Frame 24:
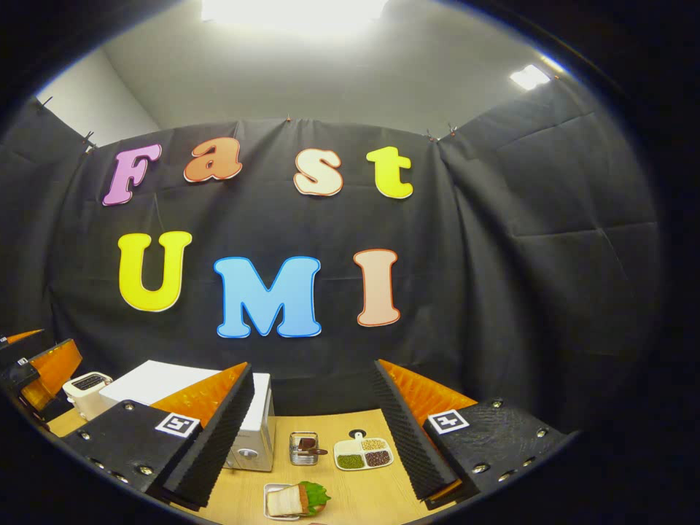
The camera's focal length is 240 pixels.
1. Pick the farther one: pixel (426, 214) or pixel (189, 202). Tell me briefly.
Pixel (426, 214), by depth.
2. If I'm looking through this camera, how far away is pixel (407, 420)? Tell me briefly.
About 76 mm from the camera.
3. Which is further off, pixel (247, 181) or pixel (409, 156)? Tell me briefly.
My answer is pixel (409, 156).
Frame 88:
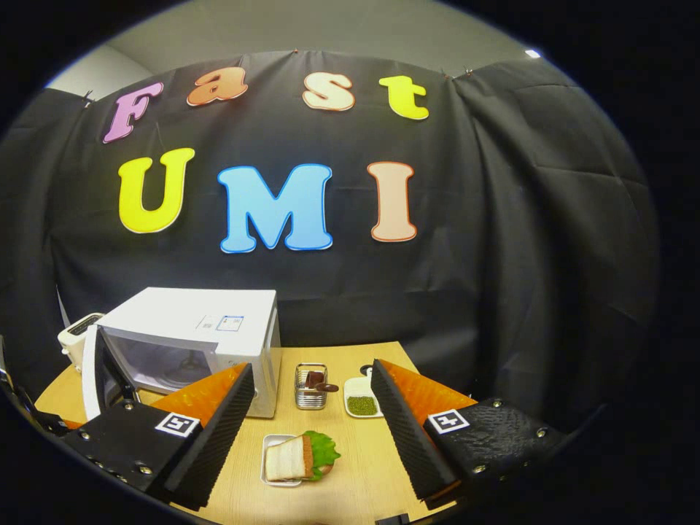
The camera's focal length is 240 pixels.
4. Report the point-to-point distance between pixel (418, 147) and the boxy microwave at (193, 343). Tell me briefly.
roughly 907 mm
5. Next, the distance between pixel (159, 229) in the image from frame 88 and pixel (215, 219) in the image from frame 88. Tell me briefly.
Straight line: 198 mm.
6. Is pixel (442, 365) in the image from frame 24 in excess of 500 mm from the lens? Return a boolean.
true
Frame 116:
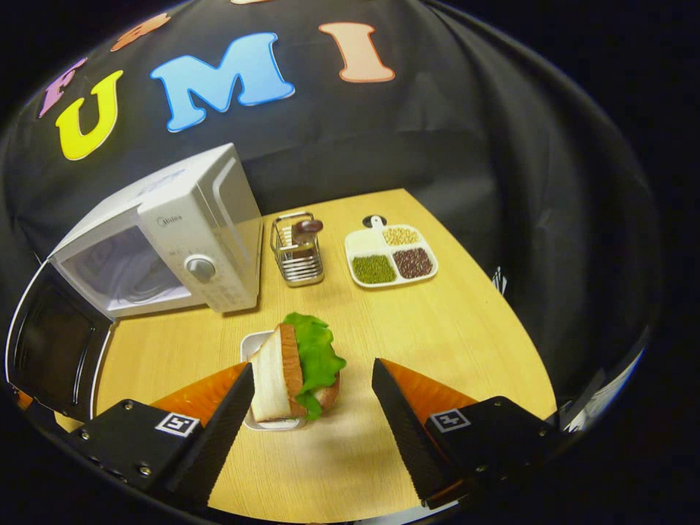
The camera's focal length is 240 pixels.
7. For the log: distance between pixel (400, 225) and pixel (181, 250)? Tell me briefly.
Roughly 398 mm.
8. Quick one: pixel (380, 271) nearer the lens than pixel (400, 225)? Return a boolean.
true
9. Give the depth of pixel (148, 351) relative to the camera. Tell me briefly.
Depth: 286 mm.
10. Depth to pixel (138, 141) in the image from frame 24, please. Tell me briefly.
It's roughly 549 mm from the lens.
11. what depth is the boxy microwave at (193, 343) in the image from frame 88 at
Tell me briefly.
319 mm from the camera.
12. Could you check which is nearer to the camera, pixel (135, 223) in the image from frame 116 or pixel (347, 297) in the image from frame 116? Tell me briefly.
That's pixel (135, 223) in the image from frame 116.
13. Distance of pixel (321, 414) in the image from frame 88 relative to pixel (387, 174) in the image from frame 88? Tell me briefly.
783 mm or so.
